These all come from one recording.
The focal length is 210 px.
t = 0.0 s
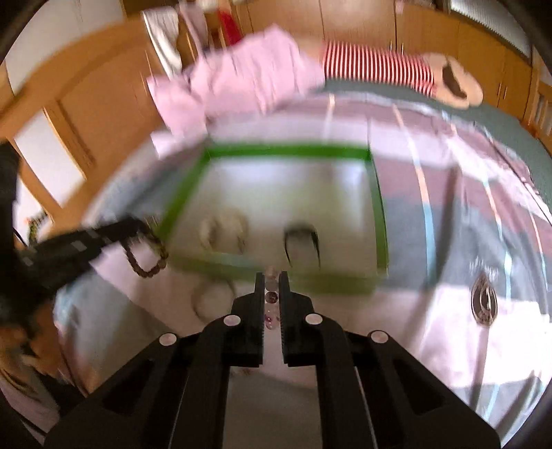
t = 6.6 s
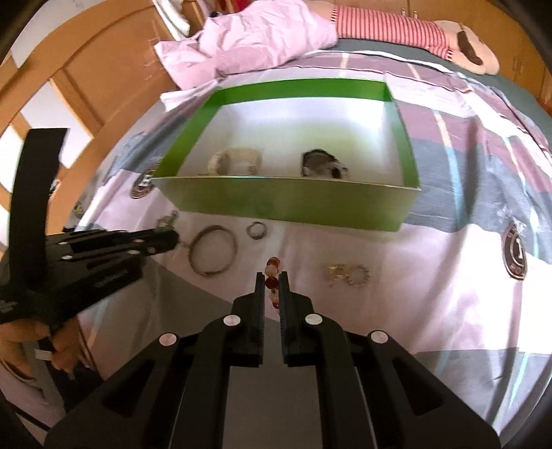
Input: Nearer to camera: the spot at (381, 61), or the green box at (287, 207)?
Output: the green box at (287, 207)
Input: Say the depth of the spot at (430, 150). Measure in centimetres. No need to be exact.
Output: around 23cm
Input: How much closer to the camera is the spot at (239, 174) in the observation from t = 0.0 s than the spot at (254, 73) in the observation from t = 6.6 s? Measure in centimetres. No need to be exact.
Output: 9cm
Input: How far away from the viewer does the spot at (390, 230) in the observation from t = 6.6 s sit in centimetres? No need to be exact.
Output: around 19cm
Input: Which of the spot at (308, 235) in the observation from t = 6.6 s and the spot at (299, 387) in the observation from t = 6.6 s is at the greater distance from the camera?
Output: the spot at (308, 235) in the observation from t = 6.6 s
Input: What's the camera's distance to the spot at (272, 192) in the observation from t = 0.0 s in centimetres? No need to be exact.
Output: around 35cm
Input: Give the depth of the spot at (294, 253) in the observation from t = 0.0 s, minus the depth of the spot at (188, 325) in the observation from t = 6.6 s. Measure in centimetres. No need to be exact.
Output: 8cm
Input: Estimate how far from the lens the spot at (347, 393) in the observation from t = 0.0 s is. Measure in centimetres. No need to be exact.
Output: around 4cm
